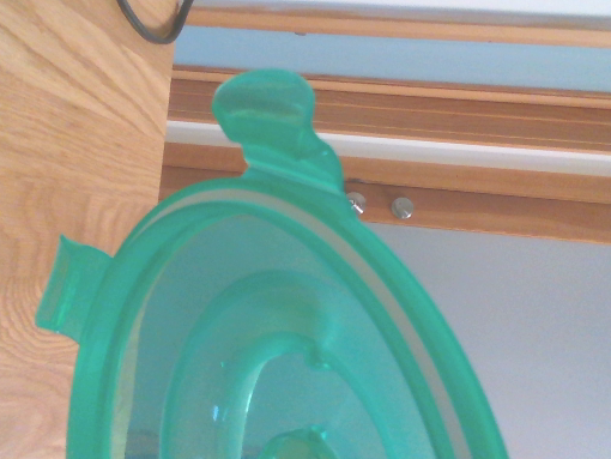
Prompt: From the camera, how far is the surface at (429, 150) (m)? Leave out the unit.
Response: 2.0

Prompt: how far is it the surface at (539, 194) to the surface at (316, 46)
Answer in m. Leave out the unit.
Response: 0.8

Prompt: How far off is the surface at (599, 236) from whoever took this picture (m)? Leave out the unit.
Response: 2.1

Prompt: Based on this photo, what's the distance between the surface at (599, 236) and the surface at (592, 387) (m)? Leave out the unit.
Response: 0.4

Prompt: Which one is closer up, the surface at (592, 387) or the surface at (316, 46)?
Response: surface at (316, 46)

Prompt: 0.9 m — is the surface at (578, 301) closer than that to the camera?
Response: nope

Prompt: The surface at (429, 150) is how far from the surface at (578, 301) (m)? Leave out the unit.
Response: 0.6

Prompt: Along the viewing direction, how far away is the surface at (94, 161) (m)? Leave out the unit.
Response: 0.5

